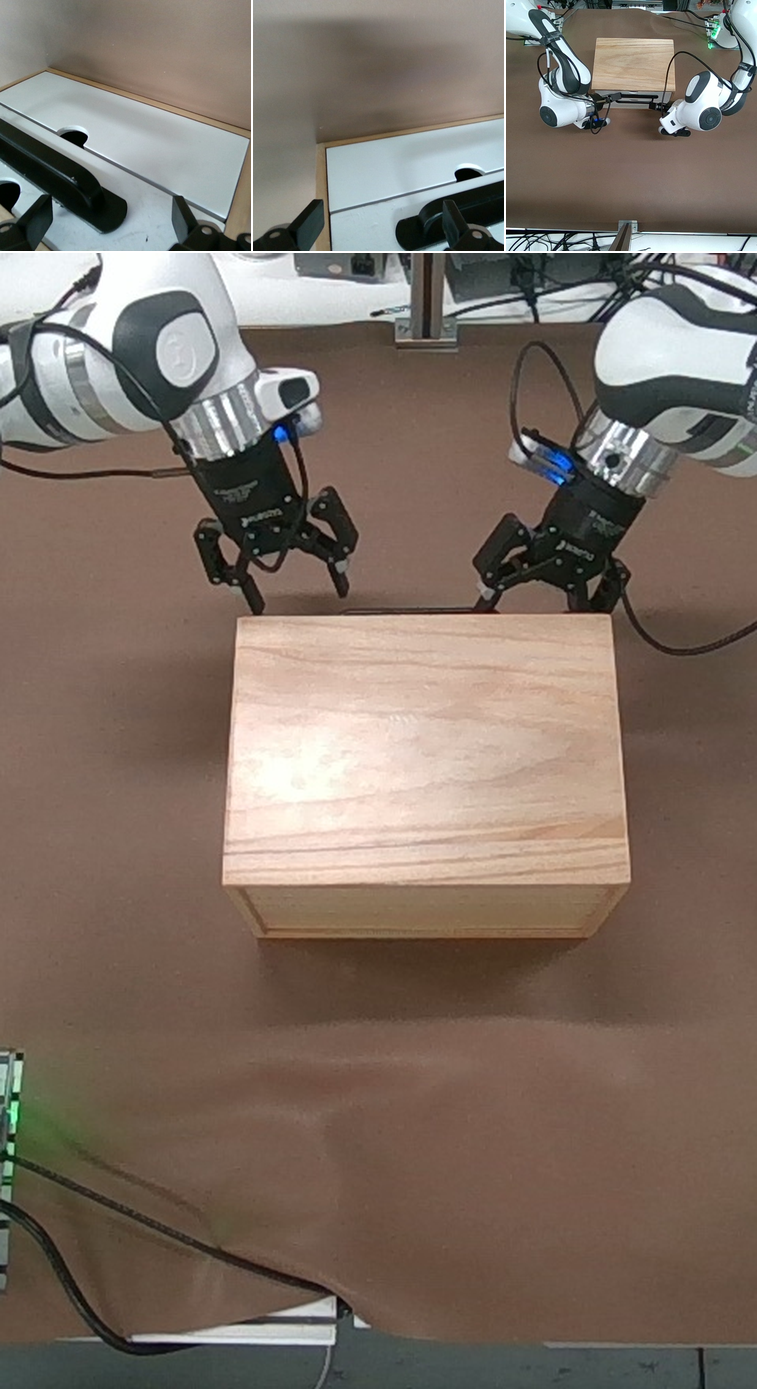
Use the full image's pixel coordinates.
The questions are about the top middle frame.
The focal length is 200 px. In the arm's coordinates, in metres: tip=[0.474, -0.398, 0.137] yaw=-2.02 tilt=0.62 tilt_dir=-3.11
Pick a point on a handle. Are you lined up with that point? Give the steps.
Handle: pixel (489, 201)
Going straight down, the gripper lands at: (355, 114)
Gap right in the image ≈ 0.091 m
Gap up in the image ≈ -0.014 m
Image right, in the arm's axes = (cos(yaw), sin(yaw)) = (cos(-2.02), sin(-2.02)) = (-0.434, -0.901)
Image up, in the arm's axes = (-sin(yaw), cos(yaw)) = (0.901, -0.434)
Move = gap right * image right + gap up * image up = 0.091 * (-0.434, -0.901) + (-0.014) * (0.901, -0.434) = (-0.052, -0.076) m
New position = tip + move = (0.474, -0.398) + (-0.052, -0.076) = (0.422, -0.474) m
Length of the move = sqrt((-0.052)^2 + (-0.076)^2) = 0.092 m
Lined up (within 0.02 m)? 0.092 >= 0.02, so no
